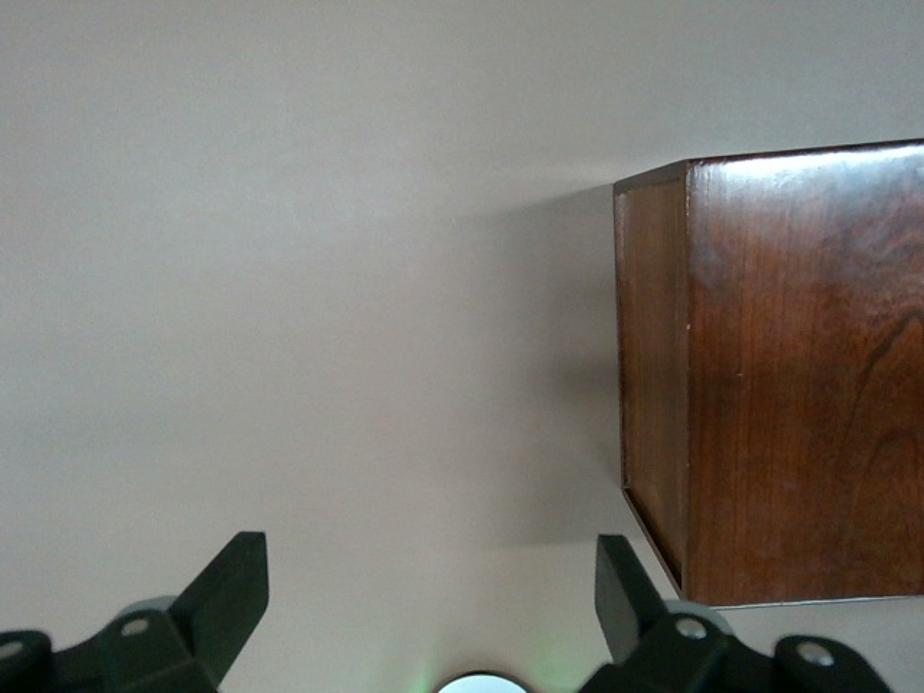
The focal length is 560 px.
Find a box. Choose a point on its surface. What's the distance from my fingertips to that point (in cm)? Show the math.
Where the fingertips would meet: at (431, 564), depth ≈ 16.4 cm
Box: at (780, 377), depth ≈ 39.8 cm
Forward = object depth - fingertip depth = 39.8 - 16.4 = 23.4 cm
Right of the fingertips ≈ 23.5 cm
Down from the fingertips ≈ -4.5 cm
Total distance = √(forward² + right² + down²) = √(23.4² + 23.5² + (-4.5)²) = 33.5 cm
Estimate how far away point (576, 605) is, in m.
0.682
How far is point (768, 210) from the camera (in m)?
0.375
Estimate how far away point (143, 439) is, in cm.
65.0
